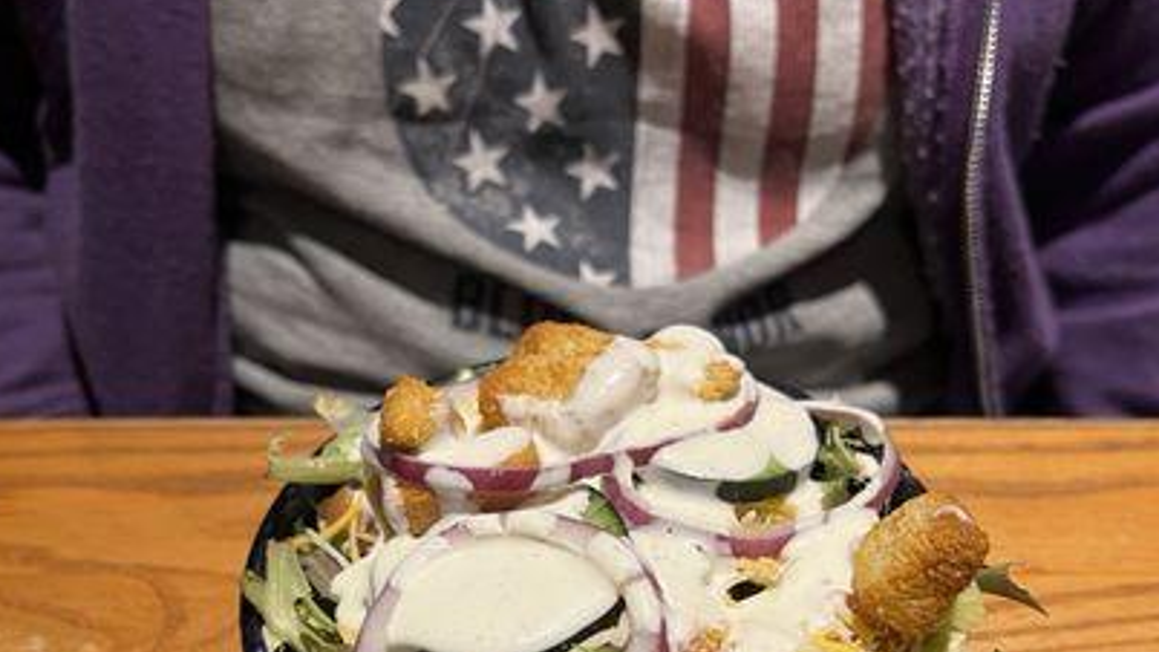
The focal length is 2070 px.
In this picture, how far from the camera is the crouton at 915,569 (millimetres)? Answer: 421
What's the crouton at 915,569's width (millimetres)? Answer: 22
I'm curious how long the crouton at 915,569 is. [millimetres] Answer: 33
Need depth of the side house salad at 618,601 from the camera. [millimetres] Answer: 424
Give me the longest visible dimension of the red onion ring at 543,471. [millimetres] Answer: 84
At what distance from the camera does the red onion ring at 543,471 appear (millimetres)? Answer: 454
